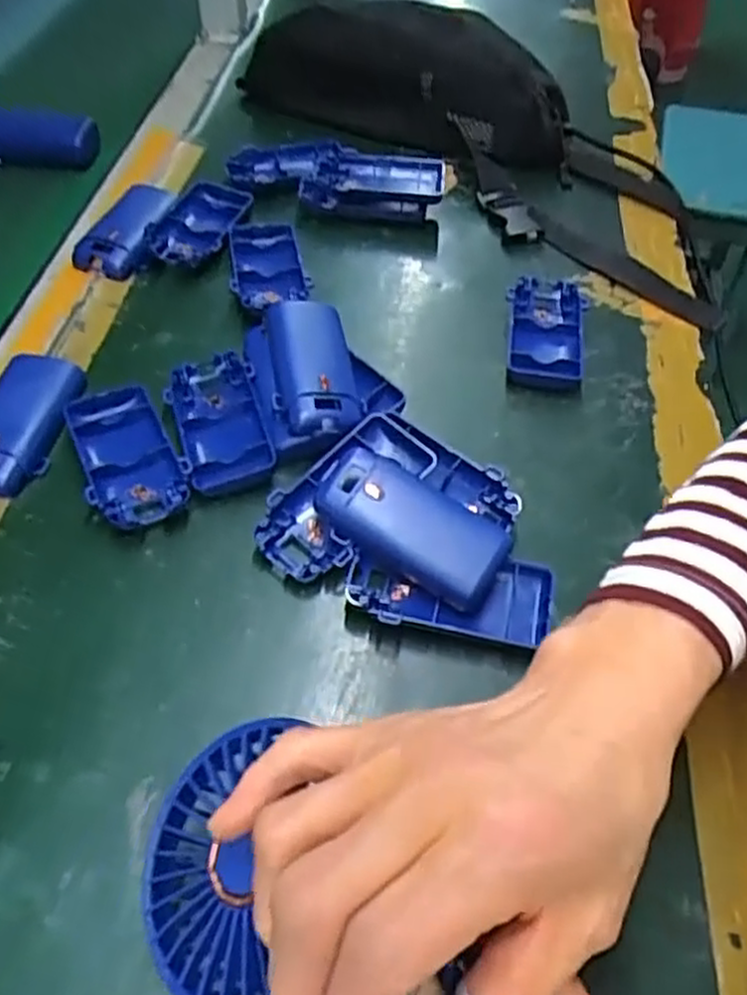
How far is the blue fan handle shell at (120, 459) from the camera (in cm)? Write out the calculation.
Endpoints: (110, 390), (146, 528)
Real size ~ 7.5 cm
Size in the image = sqrt((146 - 110)**2 + (528 - 390)**2) = 143 px
Focal length ~ 770 px
Depth = focal length * real size / size in the image = 770 * 7.5 / 143 = 40.4 cm
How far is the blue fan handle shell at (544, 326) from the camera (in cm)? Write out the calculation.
Endpoints: (535, 277), (536, 387)
Real size ~ 6.9 cm
Size in the image = sqrt((536 - 535)**2 + (387 - 277)**2) = 110 px
Depth = focal length * real size / size in the image = 770 * 6.9 / 110 = 48.3 cm
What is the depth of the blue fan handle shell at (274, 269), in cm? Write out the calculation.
Endpoints: (258, 224), (258, 315)
Real size ~ 6.1 cm
Size in the image = 315 - 224 = 91 px
Depth = focal length * real size / size in the image = 770 * 6.1 / 91 = 51.6 cm
